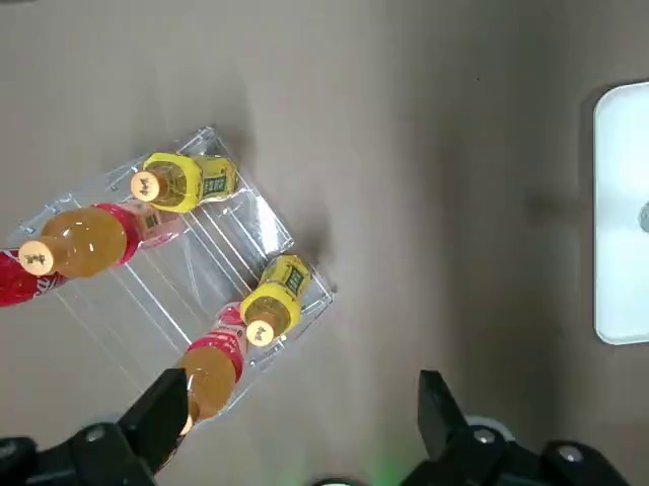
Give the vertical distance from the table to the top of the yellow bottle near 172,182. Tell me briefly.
It reaches 8.6 inches.
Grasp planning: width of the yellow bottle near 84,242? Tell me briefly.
Looks like 3.3 inches.
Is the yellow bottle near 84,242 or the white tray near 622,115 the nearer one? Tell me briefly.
The yellow bottle is closest.
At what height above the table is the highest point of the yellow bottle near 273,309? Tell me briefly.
Its top is 8.6 inches up.
